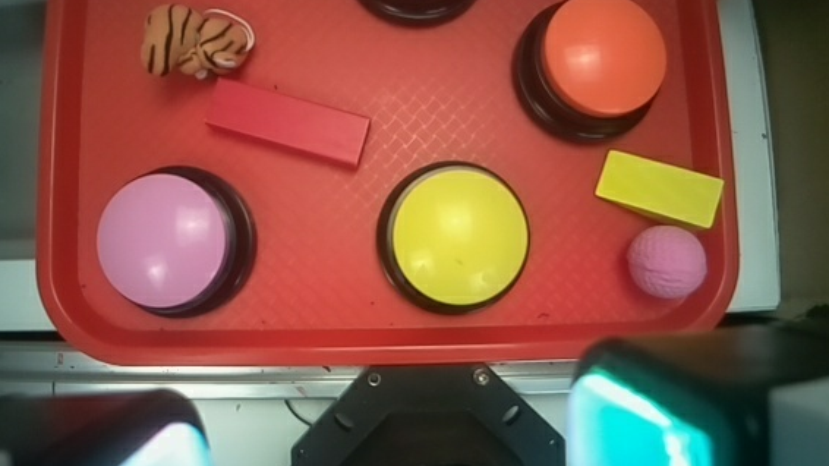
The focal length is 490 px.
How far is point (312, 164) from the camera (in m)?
0.274
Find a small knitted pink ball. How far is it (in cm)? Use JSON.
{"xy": [665, 261], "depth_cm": 25.1}
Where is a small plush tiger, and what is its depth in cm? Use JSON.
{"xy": [194, 40], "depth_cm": 24.0}
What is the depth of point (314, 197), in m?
0.274
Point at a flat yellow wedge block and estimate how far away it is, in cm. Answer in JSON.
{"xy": [661, 189], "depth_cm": 27.2}
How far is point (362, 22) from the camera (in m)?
0.279
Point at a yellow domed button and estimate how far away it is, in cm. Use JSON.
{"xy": [456, 236], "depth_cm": 23.8}
